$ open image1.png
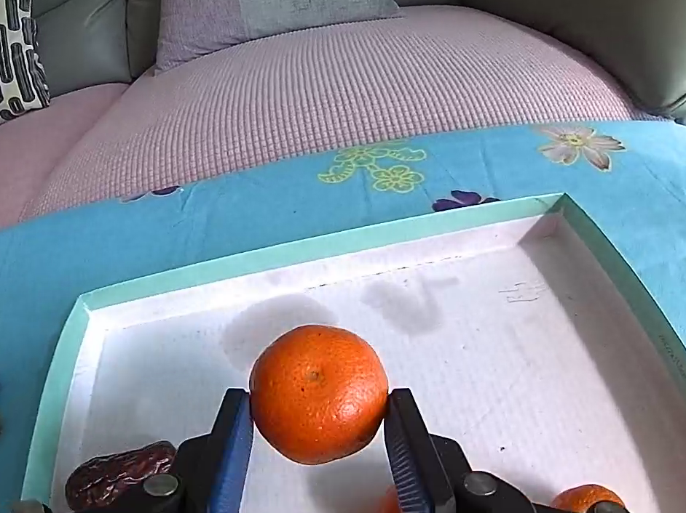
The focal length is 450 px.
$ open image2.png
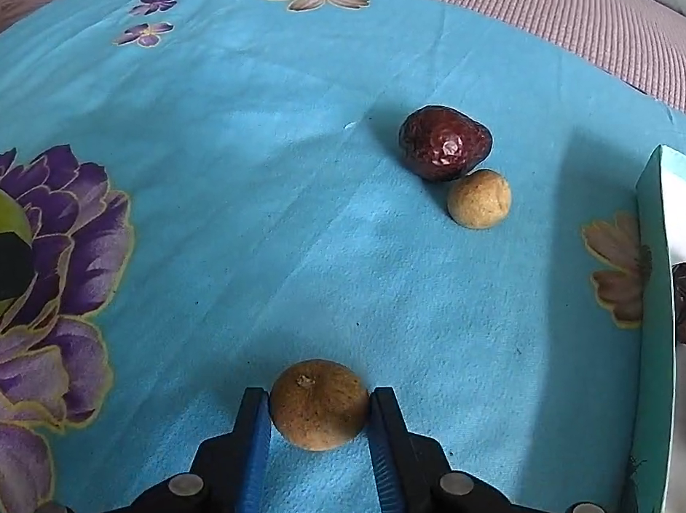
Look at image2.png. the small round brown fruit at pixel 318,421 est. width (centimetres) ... 2.5
